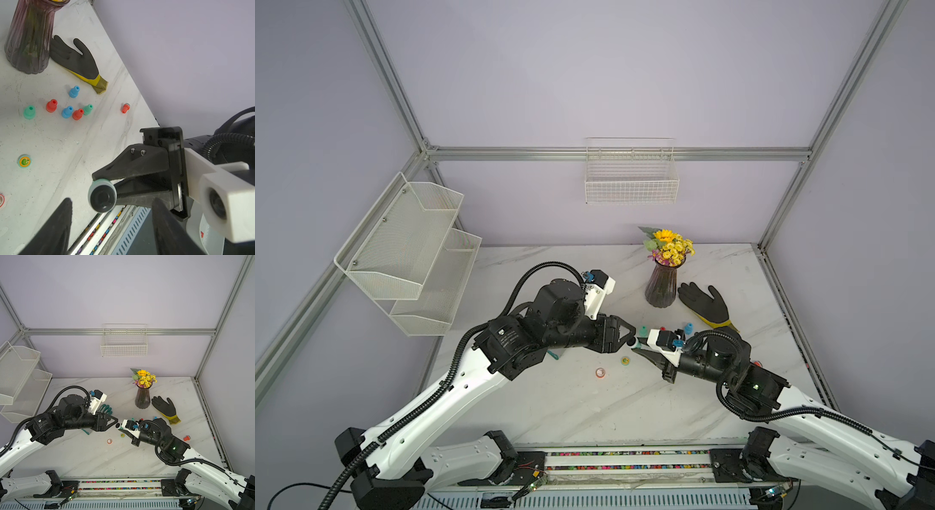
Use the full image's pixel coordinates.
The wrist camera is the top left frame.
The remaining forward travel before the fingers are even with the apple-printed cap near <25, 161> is 0.202m.
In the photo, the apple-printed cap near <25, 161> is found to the left of the gripper.
